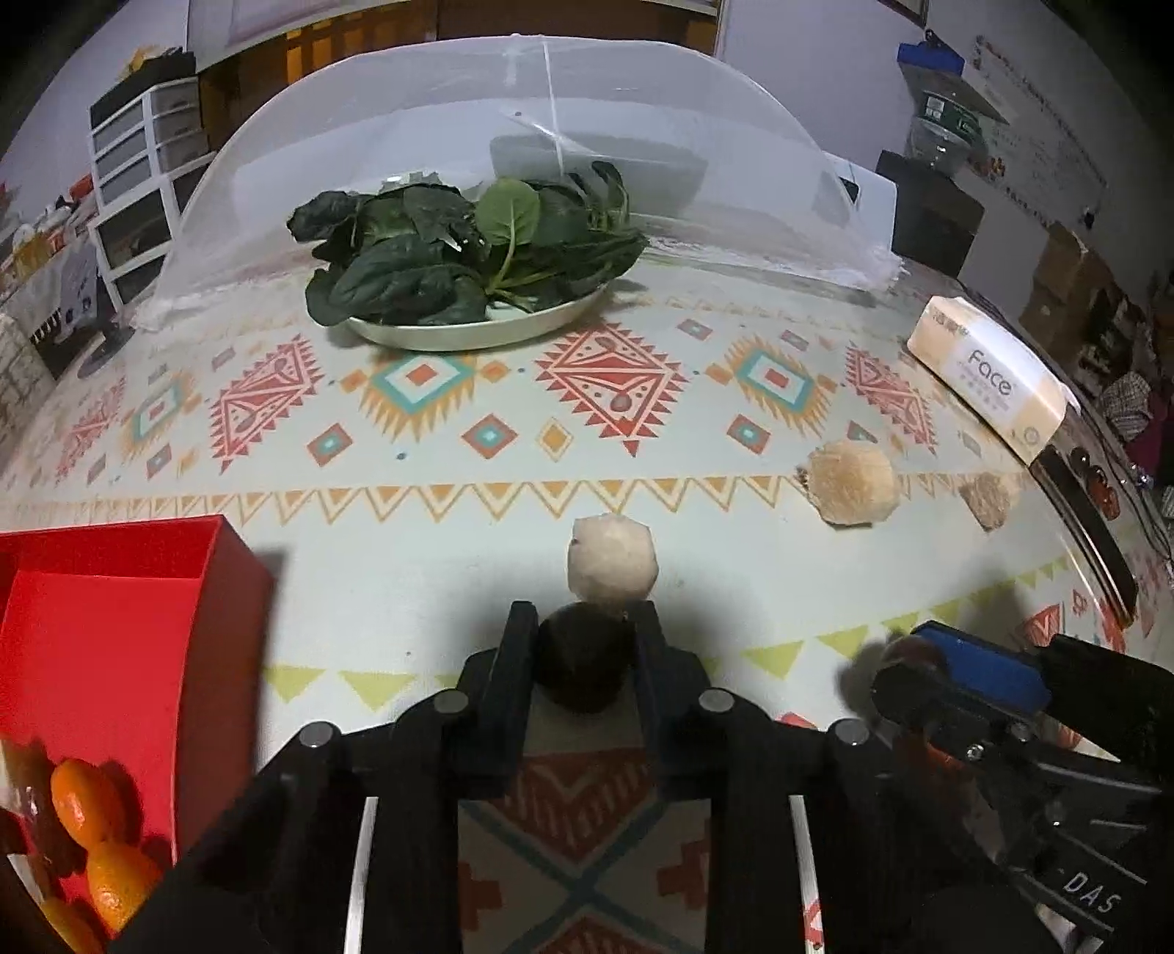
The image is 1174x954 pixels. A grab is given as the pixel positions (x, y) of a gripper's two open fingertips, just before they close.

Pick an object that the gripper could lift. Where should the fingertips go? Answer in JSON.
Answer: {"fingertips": [[808, 449], [875, 547]]}

